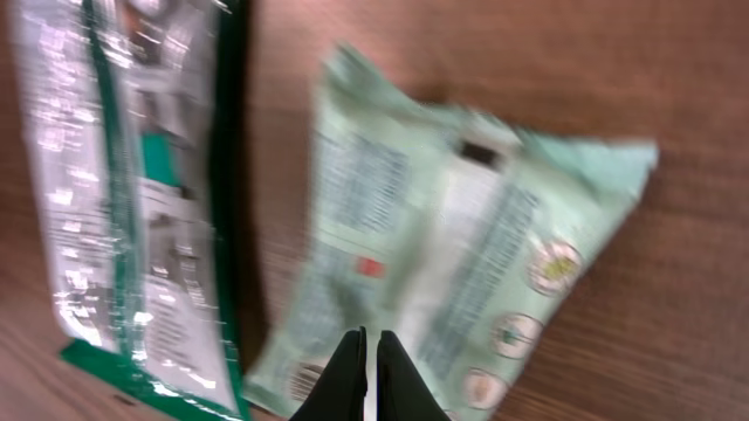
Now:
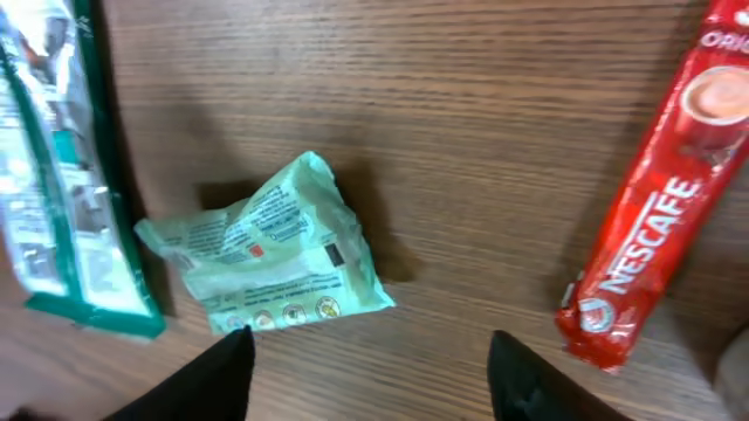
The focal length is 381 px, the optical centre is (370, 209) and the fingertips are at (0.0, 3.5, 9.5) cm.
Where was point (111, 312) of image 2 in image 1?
[175, 392]
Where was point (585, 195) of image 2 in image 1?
out of view
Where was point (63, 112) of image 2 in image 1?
[167, 109]
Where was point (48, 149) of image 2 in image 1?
[127, 154]
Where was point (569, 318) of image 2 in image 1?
out of view
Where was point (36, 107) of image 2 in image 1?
[123, 95]
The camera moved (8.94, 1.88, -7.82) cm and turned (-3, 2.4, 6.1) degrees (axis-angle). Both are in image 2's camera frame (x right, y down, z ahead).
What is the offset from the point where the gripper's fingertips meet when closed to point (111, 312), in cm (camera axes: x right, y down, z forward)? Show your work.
Match in image 1: (175, 392)
Lens distortion: small
With the camera's turn undone = (175, 392) rotated by (3, -2.4, -6.1) degrees = (179, 392)
Parallax in y = 392 − 312 = 80 px
Pixels from centre = 392 − 209 = 183 px
Depth = (focal length × move down − pixels from centre × move ahead) / parallax = (381 × 1.88 − 183 × (-7.82)) / 80 = (716.28 − (-1431.06)) / 80 = 2147.34 / 80 = 26.8 cm
Right of the camera ≈ -18.4 cm
Down from the camera ≈ 7.4 cm
Offset = (right, down, depth) − fingertips = (-18.4, 7.4, 26.8) − (0.0, 3.5, 9.5) = (-18.4, 3.9, 17.3) cm
Is that point where the fingertips would close? no
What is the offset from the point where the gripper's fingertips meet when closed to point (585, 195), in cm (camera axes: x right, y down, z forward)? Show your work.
Match in image 1: out of view, so can't triangulate
Estimated depth ≈ 14.4 cm
Right of the camera = (x − centre x) × depth / focal length = (585 − 370) × 14.4 / 381 = 8.1 cm
Down from the camera = (y − centre y) × depth / focal length = (195 − 209) × 14.4 / 381 = -0.5 cm
Offset = (right, down, depth) − fingertips = (8.1, -0.5, 14.4) − (0.0, 3.5, 9.5) = (8.1, -4.0, 4.9) cm
Is that point where the fingertips would close? no
